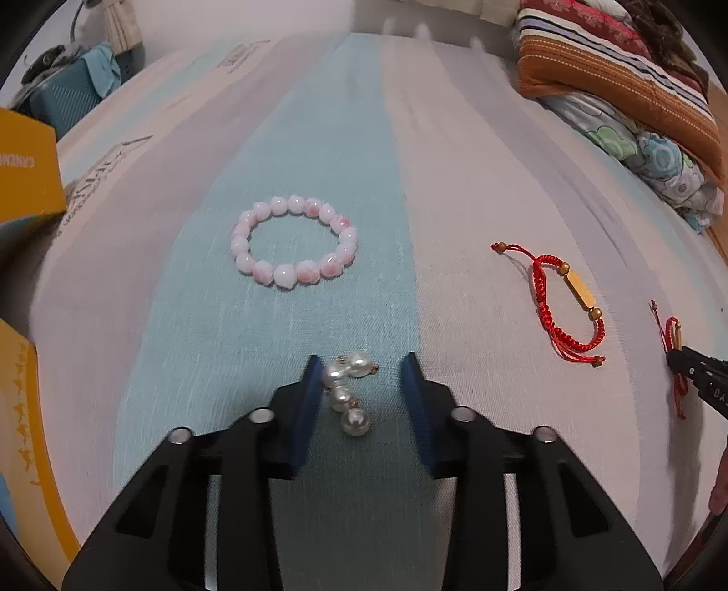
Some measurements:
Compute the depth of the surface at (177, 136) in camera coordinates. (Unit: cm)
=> 24.6 cm
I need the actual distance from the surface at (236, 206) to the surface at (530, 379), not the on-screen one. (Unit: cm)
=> 20.6 cm
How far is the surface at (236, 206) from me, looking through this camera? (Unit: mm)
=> 170 mm
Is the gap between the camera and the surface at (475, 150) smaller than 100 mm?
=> No
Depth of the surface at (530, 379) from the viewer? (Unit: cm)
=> 11.8 cm
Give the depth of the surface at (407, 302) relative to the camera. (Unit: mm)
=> 138 mm
